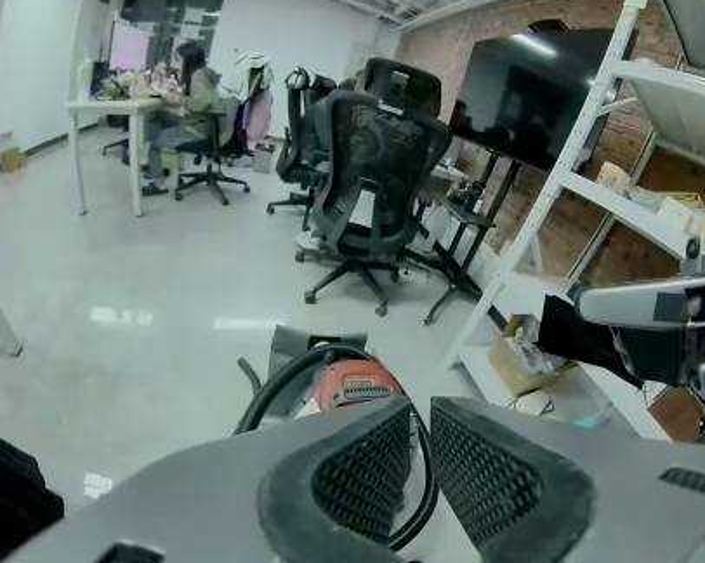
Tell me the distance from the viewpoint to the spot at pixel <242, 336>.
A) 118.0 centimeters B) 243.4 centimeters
A
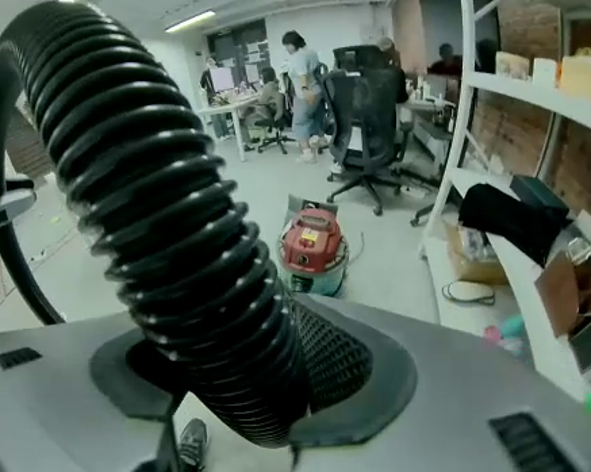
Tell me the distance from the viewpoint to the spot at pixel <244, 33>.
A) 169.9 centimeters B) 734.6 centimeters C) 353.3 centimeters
C
